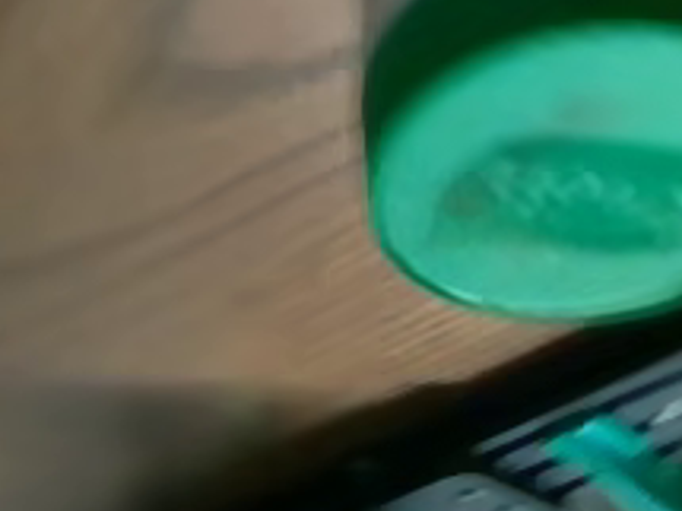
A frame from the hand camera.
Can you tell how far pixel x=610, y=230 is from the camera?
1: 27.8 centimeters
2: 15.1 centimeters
2

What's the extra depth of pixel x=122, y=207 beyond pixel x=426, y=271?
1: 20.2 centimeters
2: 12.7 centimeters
2

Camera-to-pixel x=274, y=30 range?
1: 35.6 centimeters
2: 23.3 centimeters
2

